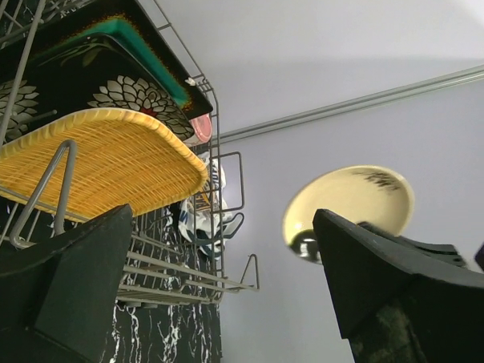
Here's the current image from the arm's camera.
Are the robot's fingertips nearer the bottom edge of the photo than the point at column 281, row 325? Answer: no
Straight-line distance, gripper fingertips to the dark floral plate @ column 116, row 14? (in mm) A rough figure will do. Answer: 274 millimeters
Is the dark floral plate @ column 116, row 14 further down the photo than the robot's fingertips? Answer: no
